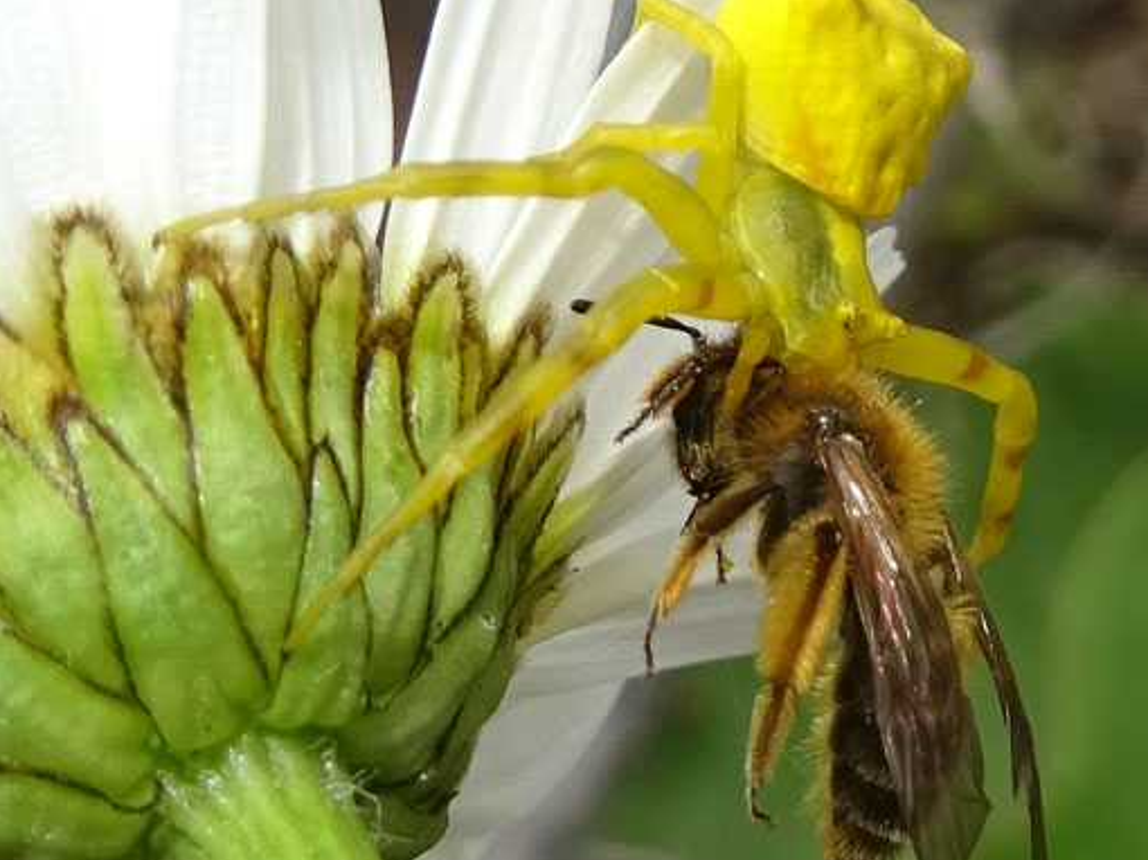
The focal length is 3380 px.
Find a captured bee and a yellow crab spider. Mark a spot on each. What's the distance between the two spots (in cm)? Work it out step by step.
Captured bee: pixel (856, 590), depth ≈ 6.4 cm
Yellow crab spider: pixel (741, 215), depth ≈ 6.7 cm
Difference across the image ≈ 0.8 cm
Depth difference = 6.7 - 6.4 = 0.3 cm
Total distance = sqrt(difference across the image^2 + depth difference^2) = sqrt(0.8^2 + 0.3^2) = 0.9 cm
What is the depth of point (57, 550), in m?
0.059
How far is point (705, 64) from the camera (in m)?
0.066
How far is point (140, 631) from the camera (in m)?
0.059
